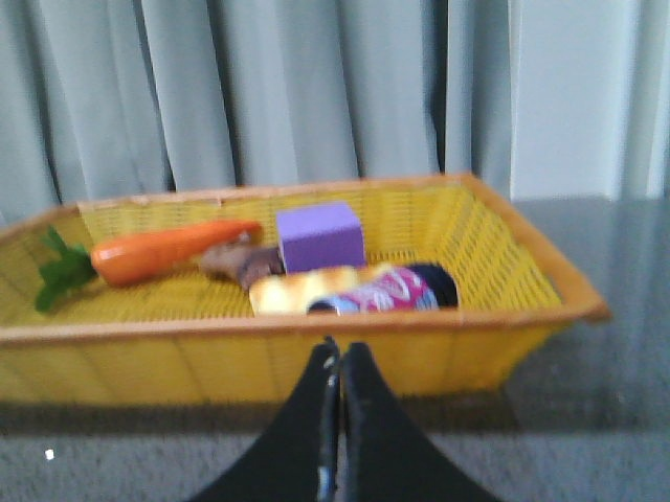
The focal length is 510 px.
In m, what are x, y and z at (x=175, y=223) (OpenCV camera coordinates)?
(-0.155, -0.016, 0.488)

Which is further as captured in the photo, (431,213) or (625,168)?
(625,168)

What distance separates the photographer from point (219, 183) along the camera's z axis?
65.8 cm

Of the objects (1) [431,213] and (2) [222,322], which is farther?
(1) [431,213]

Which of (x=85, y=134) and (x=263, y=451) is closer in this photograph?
(x=263, y=451)

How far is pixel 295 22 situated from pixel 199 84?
0.441ft

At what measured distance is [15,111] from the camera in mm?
644

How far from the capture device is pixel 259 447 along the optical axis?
0.07 meters

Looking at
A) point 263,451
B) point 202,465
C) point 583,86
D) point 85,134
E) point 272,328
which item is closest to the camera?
point 263,451

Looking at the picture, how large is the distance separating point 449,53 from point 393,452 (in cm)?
57.6

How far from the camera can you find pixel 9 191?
26.91 inches

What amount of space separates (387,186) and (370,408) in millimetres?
388

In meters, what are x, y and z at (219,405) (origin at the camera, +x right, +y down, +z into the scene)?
(-0.064, 0.089, 0.278)

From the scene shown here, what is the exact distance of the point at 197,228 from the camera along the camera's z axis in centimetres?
45.0

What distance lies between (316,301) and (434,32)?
0.43m

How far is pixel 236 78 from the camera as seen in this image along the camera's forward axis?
24.94 inches

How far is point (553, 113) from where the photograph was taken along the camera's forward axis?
23.64 inches

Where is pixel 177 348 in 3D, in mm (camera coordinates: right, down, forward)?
(-71, 48, 227)

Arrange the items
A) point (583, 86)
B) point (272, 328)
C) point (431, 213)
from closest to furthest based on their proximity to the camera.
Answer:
point (272, 328), point (431, 213), point (583, 86)

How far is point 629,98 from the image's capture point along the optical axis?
1.889 ft

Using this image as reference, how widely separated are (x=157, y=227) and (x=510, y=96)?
1.380 ft

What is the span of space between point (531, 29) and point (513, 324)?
0.48 metres

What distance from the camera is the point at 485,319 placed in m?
0.20
